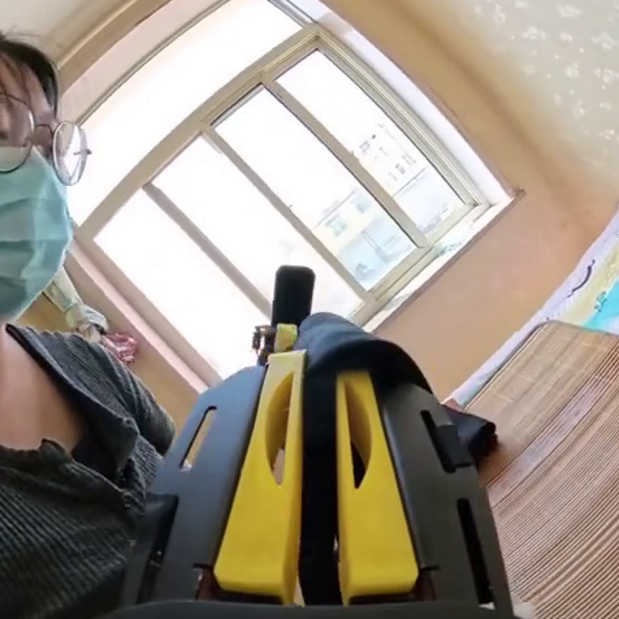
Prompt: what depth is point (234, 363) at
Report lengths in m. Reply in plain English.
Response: The depth of point (234, 363) is 1.762 meters.

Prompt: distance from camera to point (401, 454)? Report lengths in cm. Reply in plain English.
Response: In this image, the depth of point (401, 454) is roughly 7.8 centimeters.

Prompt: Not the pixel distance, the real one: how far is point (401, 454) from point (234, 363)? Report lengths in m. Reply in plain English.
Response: Between point (401, 454) and point (234, 363), the distance is 1.744 meters.

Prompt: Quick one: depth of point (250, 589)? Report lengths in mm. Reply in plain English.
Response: In camera coordinates, point (250, 589) has a depth of 52 millimeters.

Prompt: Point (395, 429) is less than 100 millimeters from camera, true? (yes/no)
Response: yes

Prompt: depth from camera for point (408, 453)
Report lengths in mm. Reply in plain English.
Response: In this image, the depth of point (408, 453) is roughly 79 millimeters.

